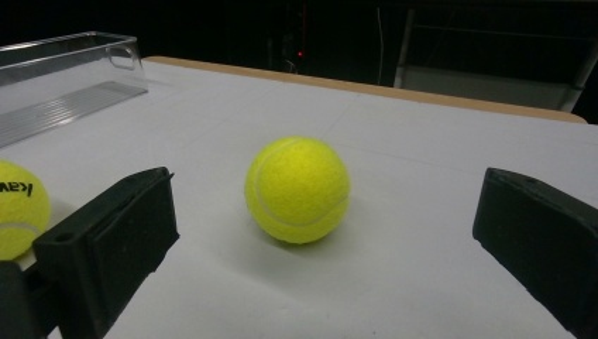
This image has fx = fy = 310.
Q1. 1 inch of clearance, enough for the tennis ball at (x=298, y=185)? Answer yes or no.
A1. No.

